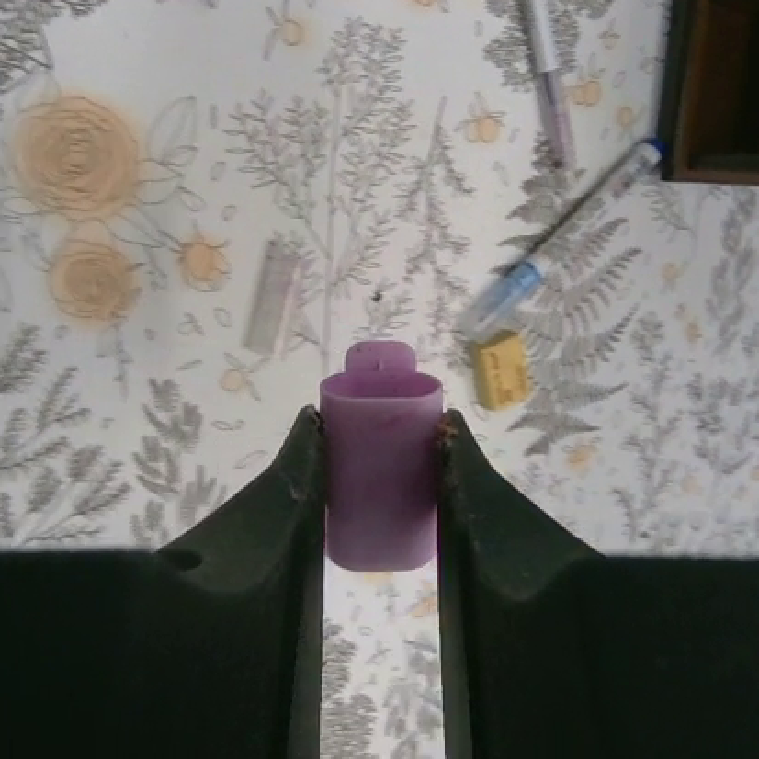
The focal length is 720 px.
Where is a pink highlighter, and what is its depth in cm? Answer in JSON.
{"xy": [379, 408], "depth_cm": 13.1}
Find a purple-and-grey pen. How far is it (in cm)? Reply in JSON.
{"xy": [546, 59], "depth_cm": 30.7}
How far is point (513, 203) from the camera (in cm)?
32.5
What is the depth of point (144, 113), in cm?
24.5
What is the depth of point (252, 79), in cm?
26.0
